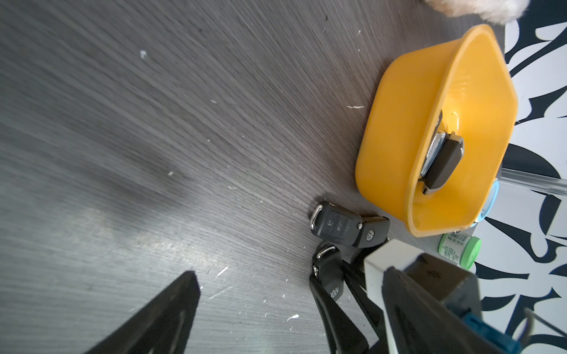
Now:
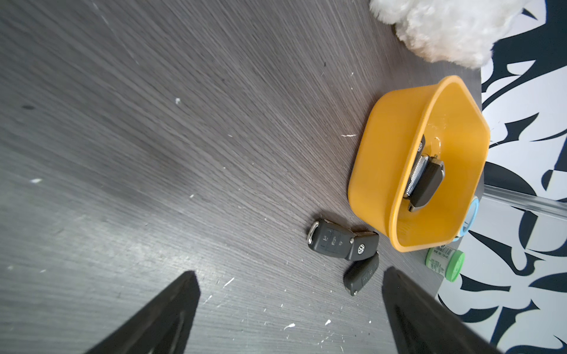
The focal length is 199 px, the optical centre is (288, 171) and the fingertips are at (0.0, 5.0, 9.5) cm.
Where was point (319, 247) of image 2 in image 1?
[323, 233]
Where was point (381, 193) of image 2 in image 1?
[394, 173]
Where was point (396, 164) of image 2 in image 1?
[411, 138]
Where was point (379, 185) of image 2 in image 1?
[392, 164]
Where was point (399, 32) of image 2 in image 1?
out of view
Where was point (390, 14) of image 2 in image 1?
out of view
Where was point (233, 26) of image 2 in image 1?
out of view
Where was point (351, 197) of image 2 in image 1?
[359, 178]
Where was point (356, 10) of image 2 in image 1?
out of view
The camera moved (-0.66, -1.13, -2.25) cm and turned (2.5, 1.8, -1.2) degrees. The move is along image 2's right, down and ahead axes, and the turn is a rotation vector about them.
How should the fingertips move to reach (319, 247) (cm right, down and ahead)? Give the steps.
Same point in image 1: (323, 233)
Lens distortion: small
Corrected for the turn = (323, 233) rotated by (-2.5, -1.8, 1.2) degrees = (316, 243)
Shift in y = 243 − 247 = -4 px, too small to triangulate
Depth ≈ 20.4 cm
Right of the camera ≈ 3.2 cm
Down from the camera ≈ 7.3 cm
From the fingertips = (right, down, depth) − fingertips = (3.2, 7.3, 20.4) − (0.0, 5.0, 9.5) = (3.2, 2.3, 10.9) cm
Between the fingers? no
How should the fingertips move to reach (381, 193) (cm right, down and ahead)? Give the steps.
Same point in image 1: (394, 173)
Lens distortion: small, but non-square pixels can throw off triangulation
Depth ≈ 18.7 cm
Right of the camera = (x − centre x) × depth / focal length = (381 − 288) × 18.7 / 199 = 8.7 cm
Down from the camera = (y − centre y) × depth / focal length = (193 − 171) × 18.7 / 199 = 2.1 cm
From the fingertips = (right, down, depth) − fingertips = (8.7, 2.1, 18.7) − (0.0, 5.0, 9.5) = (8.7, -2.9, 9.2) cm
Between the fingers? no
